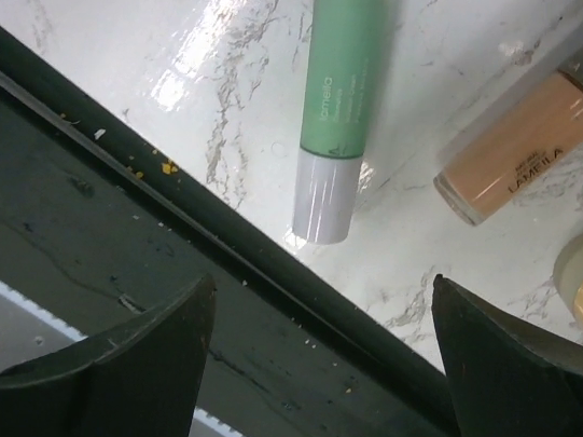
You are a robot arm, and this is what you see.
> Seen from the reverse side of a transparent slide of this photo, which side of the mint-green tube at pixel 342,77 is the peach-tan tube at pixel 525,132 on: right or left?
1) left
2) right
1) left
> Which direction should a lid resting on the mint-green tube at pixel 342,77 be shifted in the image to cover the peach-tan tube at pixel 525,132 instead, left or right?
1) right
2) left
1) right
